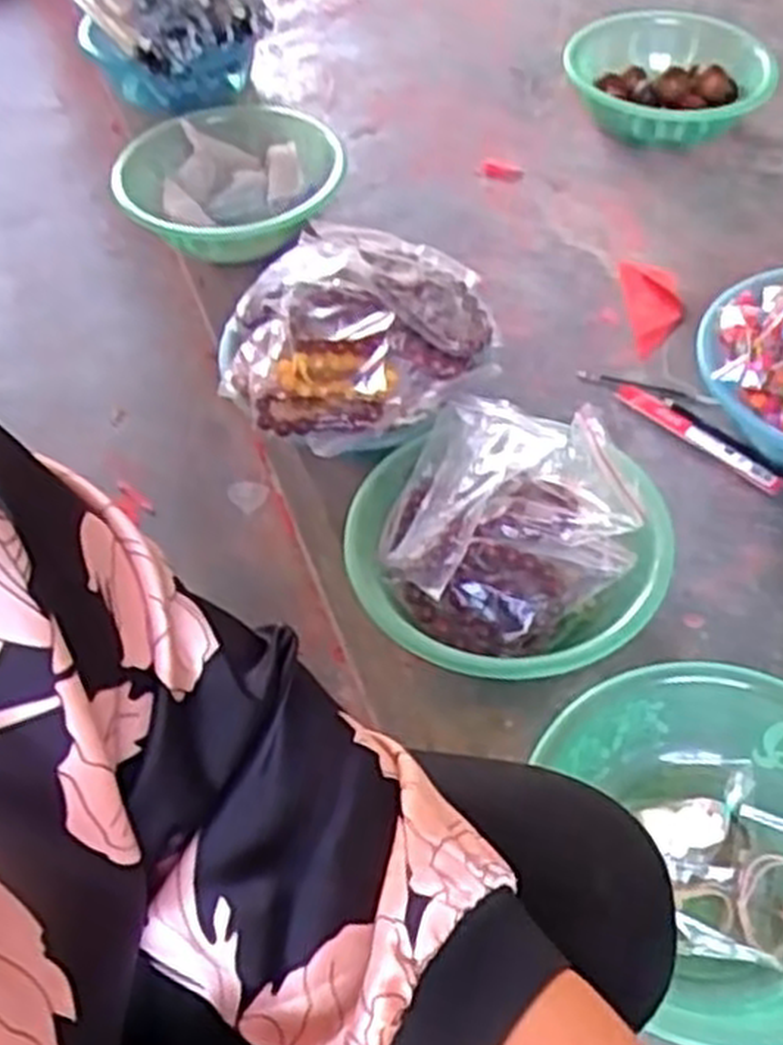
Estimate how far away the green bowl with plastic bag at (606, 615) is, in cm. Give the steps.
Endpoints: (342, 559), (673, 559)
True span ≈ 25.1 cm
Span in the image = 673 − 342 = 331 px
Focal length ≈ 1000 px
Depth = focal length × true span / span in the image = 1000 × 25.1 / 331 = 75.8 cm
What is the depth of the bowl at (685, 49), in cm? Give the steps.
Endpoints: (564, 71), (778, 71)
True span ≈ 25.3 cm
Span in the image = 778 − 564 = 214 px
Depth = focal length × true span / span in the image = 1000 × 25.3 / 214 = 118.2 cm
